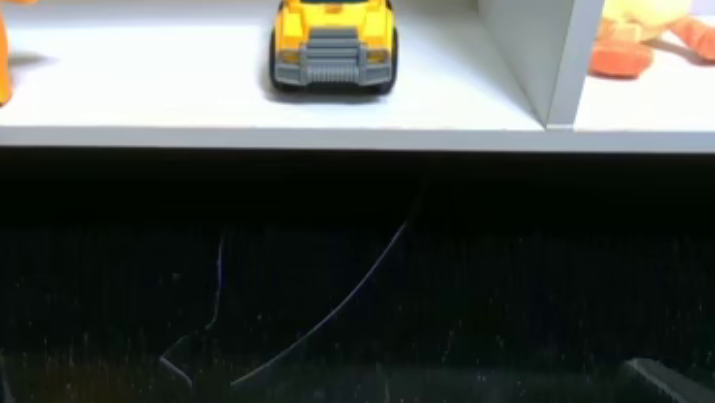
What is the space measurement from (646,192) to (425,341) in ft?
0.700

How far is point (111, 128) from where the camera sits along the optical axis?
0.283 meters

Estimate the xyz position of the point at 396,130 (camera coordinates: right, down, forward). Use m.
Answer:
(0.016, -0.032, 0.292)

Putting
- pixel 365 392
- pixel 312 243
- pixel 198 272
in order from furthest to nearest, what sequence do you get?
1. pixel 312 243
2. pixel 198 272
3. pixel 365 392

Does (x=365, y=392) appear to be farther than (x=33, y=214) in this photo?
No

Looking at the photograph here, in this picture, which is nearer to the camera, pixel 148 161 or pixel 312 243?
pixel 312 243

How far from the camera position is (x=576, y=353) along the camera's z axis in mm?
317

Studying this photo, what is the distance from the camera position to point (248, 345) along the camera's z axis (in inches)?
11.98

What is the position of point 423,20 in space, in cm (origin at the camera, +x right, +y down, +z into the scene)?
(4.1, -11.8, 41.8)

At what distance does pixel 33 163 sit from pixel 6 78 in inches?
6.30

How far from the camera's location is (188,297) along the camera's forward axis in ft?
1.082

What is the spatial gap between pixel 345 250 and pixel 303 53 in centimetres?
12.5

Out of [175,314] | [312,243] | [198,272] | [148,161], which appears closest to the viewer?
[175,314]

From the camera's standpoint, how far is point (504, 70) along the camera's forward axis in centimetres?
35.7

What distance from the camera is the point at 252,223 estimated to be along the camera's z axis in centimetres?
38.9

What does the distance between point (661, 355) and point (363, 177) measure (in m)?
0.208

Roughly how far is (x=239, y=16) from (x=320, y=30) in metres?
0.144

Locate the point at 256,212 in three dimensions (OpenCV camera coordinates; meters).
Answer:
(-0.066, 0.007, 0.400)

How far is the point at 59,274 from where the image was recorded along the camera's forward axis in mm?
338

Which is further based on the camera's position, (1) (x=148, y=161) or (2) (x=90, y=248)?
(1) (x=148, y=161)

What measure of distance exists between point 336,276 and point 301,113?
10.0cm

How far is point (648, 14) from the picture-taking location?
364 mm

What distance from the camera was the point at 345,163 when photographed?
0.459 m
